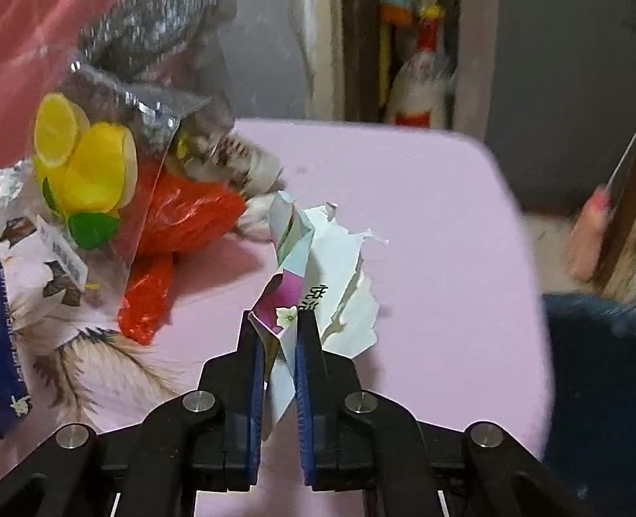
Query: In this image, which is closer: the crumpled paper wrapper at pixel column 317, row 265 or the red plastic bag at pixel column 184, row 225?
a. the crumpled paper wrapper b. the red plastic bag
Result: a. the crumpled paper wrapper
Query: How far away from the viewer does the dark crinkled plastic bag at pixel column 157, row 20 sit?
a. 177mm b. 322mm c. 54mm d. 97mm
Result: a. 177mm
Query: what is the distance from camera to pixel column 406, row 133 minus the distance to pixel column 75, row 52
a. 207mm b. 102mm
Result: a. 207mm
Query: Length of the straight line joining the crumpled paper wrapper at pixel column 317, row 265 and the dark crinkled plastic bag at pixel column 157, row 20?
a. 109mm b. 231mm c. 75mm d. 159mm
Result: d. 159mm
